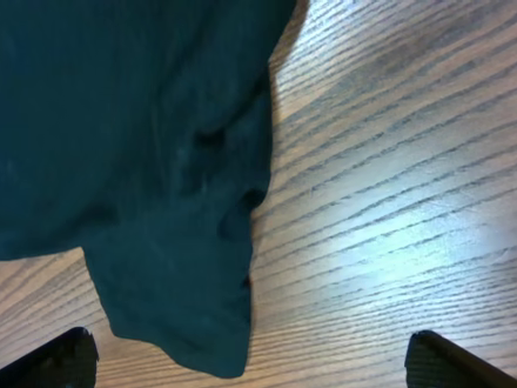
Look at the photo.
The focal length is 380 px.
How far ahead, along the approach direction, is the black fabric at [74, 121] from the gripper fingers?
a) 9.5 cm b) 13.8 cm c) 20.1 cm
b

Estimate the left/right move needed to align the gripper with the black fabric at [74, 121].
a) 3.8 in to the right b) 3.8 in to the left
b

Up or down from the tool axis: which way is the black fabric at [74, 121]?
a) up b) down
a

